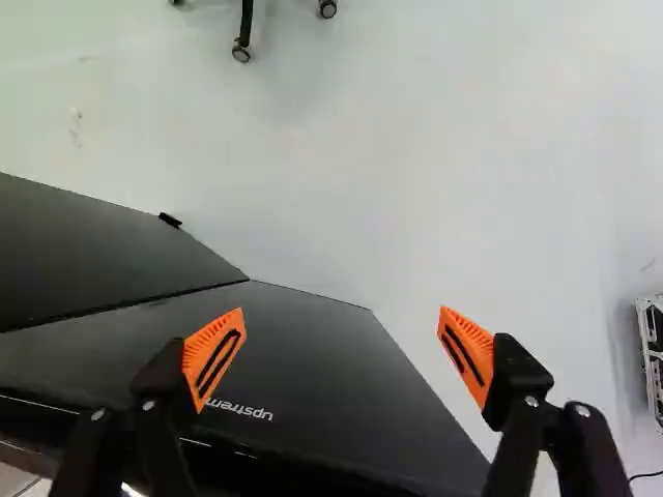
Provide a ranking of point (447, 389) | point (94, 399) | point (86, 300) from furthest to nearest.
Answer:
1. point (447, 389)
2. point (86, 300)
3. point (94, 399)

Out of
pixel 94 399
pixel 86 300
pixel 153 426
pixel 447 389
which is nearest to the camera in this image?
pixel 153 426

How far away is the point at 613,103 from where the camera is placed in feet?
3.221

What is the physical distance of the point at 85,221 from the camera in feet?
1.634

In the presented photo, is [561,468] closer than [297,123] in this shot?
Yes

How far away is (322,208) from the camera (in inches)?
37.37

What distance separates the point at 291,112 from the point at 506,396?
1.085 m

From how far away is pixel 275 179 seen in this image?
0.947 m

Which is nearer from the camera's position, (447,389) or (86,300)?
(86,300)

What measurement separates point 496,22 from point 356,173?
853mm

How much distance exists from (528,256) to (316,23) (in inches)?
48.93

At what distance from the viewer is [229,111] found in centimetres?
94.8

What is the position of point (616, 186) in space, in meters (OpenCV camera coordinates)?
(1.131, -0.294, 0.979)

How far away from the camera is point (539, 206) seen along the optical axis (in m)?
0.968

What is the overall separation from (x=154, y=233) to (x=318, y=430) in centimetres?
76.0

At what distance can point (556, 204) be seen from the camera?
97.1cm

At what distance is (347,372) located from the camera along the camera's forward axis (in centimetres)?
31.6

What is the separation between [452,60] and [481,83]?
14.6cm

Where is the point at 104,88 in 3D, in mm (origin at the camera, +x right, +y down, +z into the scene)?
(-931, -670, 938)

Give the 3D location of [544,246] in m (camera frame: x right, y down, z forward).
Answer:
(0.802, -0.046, 0.966)

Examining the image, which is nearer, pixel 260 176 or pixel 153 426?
pixel 153 426

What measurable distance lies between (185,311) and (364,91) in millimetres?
989

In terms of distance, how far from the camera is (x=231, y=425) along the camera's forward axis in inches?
6.86
